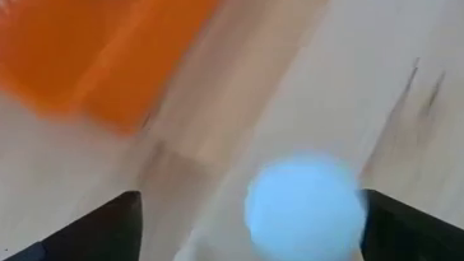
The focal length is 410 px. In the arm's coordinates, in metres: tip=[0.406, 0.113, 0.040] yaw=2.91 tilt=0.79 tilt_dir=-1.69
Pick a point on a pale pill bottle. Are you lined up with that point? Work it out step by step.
Pale pill bottle: pixel (305, 217)
Going straight down, the gripper lands at: (252, 209)
Offset right in the image ≈ 0.011 m
Offset up in the image ≈ -0.007 m
Image right, in the arm's axes = (cos(yaw), sin(yaw)) = (cos(2.91), sin(2.91)) = (-0.973, 0.230)
Image up, in the arm's axes = (-sin(yaw), cos(yaw)) = (-0.230, -0.973)
Move = offset right × image right + offset up × image up = 0.011 × (-0.973, 0.230) + (-0.007) × (-0.230, -0.973) = (-0.009, 0.009) m
New position = tip + move = (0.406, 0.113) + (-0.009, 0.009) = (0.397, 0.122) m
Length of the move = √((-0.009)² + 0.009²) = 0.013 m
Lined up (within 0.02 m)? 0.013 < 0.02, so yes
